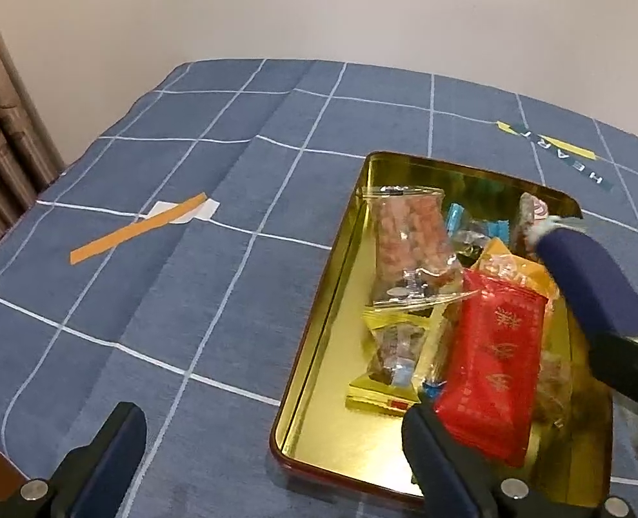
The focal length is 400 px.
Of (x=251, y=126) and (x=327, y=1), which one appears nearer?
(x=251, y=126)

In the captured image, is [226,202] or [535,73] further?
[535,73]

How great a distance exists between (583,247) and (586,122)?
0.451 meters

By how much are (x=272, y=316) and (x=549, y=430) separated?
19.8cm

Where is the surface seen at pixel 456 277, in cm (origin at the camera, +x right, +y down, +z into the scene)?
(7.7, 0.9, 21.2)

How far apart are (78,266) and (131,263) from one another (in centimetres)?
5.6

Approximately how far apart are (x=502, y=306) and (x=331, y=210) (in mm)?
164

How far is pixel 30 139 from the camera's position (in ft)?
2.492

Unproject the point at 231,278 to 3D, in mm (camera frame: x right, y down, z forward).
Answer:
(-63, 14, 283)

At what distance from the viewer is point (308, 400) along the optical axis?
21.8 cm

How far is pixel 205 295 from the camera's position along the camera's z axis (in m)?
0.273

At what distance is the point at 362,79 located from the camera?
50.0 centimetres

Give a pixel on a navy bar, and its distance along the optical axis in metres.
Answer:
[591,284], 0.135 metres

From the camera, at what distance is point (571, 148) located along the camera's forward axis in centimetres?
40.2

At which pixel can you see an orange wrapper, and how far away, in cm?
[514, 270], 23.6 cm

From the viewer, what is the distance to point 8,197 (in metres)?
0.749

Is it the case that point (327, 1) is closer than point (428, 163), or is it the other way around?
point (428, 163)

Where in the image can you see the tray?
(328, 309)

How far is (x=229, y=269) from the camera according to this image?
288 mm

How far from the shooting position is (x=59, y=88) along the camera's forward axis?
692 mm
